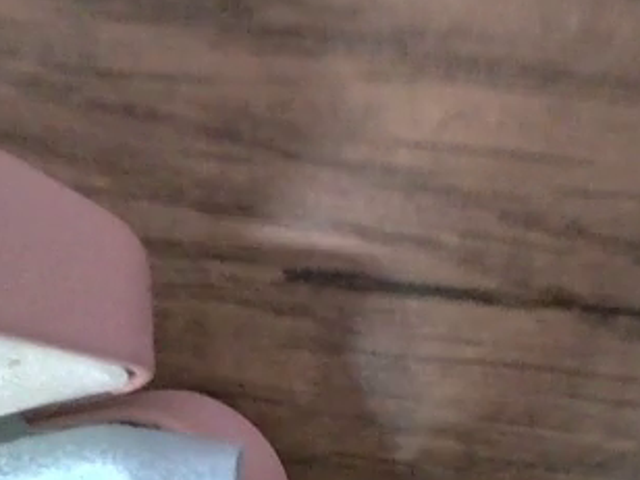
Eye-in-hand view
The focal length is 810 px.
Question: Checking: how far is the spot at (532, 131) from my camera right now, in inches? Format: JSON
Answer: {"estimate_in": 3.2}

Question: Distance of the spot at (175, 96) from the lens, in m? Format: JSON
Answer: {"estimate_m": 0.091}

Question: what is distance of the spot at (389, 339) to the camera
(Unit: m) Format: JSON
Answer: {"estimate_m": 0.091}

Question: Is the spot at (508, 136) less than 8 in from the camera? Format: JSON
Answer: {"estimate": true}

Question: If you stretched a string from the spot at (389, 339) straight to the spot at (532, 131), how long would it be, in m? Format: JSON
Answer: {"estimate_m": 0.028}

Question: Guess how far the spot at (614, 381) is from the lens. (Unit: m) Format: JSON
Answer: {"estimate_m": 0.086}

